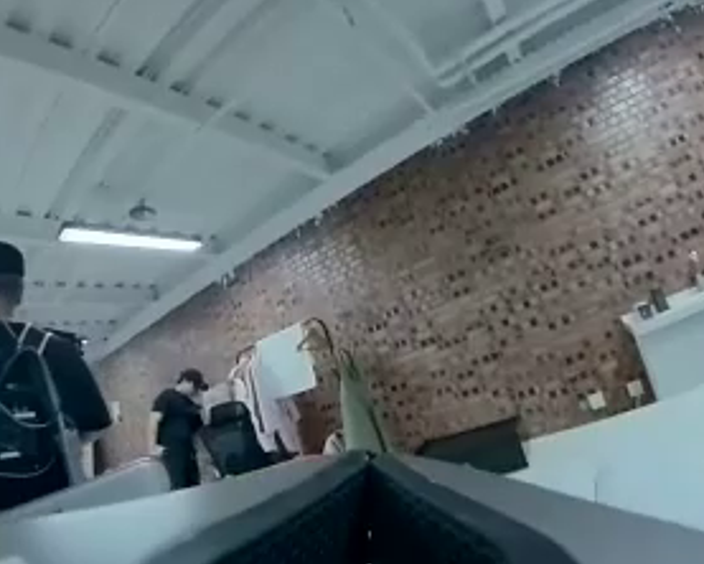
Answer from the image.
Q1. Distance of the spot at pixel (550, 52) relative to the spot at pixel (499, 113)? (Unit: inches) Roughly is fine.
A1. I get 21 in.

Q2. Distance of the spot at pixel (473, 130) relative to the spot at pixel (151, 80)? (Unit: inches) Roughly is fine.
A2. I get 83 in.

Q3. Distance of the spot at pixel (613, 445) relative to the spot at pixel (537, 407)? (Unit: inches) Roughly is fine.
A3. I get 74 in.

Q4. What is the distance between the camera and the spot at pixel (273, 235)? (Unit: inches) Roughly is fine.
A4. Close to 141 in.

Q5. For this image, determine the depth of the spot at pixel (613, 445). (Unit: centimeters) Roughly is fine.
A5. Estimated at 59 cm.

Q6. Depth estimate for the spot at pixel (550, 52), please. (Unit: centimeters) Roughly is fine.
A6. Looks like 212 cm.

